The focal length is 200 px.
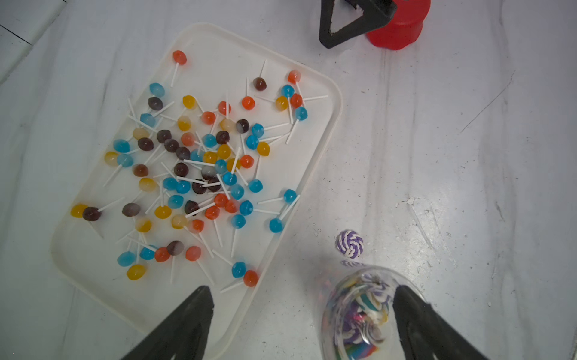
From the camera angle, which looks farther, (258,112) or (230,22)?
(230,22)

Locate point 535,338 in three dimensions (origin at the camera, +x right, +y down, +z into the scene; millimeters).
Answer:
(223, 140, 190)

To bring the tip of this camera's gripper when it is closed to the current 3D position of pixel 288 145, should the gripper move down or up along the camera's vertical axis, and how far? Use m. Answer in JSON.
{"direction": "up", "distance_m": 0.088}

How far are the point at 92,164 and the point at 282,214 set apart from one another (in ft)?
0.748

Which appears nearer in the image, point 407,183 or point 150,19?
point 407,183

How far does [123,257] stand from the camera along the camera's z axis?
0.678ft

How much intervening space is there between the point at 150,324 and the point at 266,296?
117 millimetres

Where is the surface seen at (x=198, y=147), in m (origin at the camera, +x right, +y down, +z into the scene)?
(-0.110, -0.035, 0.223)

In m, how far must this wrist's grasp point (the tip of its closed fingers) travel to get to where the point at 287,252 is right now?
0.118

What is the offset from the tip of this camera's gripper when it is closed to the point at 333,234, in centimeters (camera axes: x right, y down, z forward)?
(3.6, 0.2, 11.7)

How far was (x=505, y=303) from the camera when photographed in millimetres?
196

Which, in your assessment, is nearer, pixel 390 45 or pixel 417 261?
pixel 417 261

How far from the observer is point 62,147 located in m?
0.237

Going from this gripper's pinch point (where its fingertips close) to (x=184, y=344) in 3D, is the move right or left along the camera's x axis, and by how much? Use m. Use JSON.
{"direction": "left", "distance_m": 0.043}

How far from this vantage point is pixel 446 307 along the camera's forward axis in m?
0.198

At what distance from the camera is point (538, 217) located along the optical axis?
0.207 metres

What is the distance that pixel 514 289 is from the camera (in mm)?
197

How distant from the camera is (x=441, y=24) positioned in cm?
24.6

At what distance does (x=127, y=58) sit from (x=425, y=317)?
0.367 metres

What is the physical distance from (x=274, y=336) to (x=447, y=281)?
7.04 inches

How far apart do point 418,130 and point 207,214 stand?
243 millimetres

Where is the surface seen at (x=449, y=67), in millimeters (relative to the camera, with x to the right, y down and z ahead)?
(176, -125, 237)

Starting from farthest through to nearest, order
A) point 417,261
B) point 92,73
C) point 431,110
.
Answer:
point 92,73 > point 431,110 > point 417,261

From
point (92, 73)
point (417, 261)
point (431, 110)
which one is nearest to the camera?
point (417, 261)

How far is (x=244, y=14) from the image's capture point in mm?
256

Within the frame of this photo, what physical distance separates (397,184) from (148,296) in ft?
0.917

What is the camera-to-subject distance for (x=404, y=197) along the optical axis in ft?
0.707
